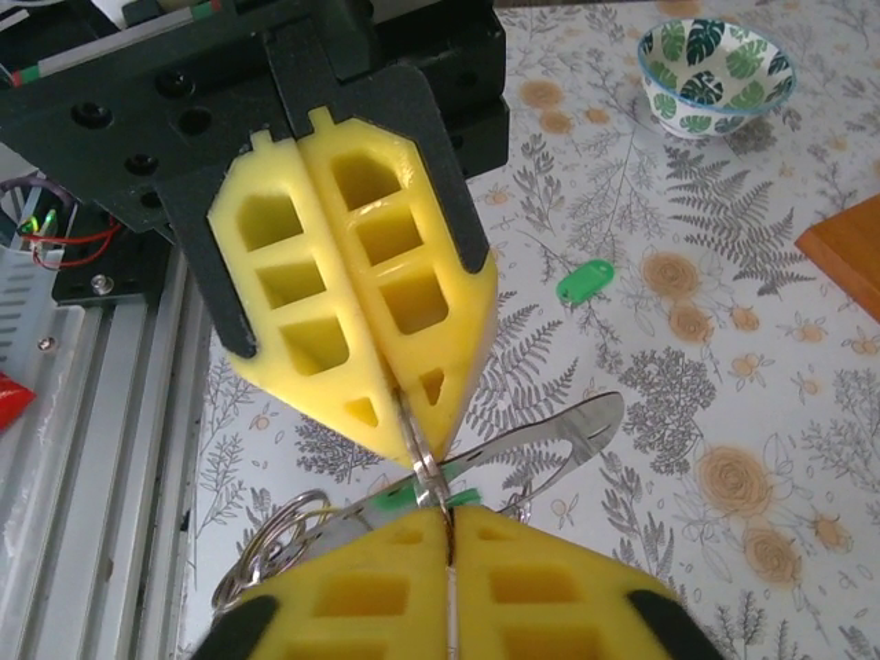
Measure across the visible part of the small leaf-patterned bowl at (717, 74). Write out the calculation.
Actual size ≈ 12.1 cm
Opposite edges: (646, 88), (790, 59)
Apparent size = √((790 - 646)² + (88 - 59)²) = 147 px
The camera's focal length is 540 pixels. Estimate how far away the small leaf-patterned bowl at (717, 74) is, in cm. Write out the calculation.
Depth = focal length × actual size / apparent size = 540 × 12.1 / 147 = 44.4 cm
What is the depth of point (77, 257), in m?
0.371
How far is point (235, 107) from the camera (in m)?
0.098
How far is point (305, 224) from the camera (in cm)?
9.3
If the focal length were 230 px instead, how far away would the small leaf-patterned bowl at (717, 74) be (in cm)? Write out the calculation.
Depth = focal length × actual size / apparent size = 230 × 12.1 / 147 = 18.9 cm
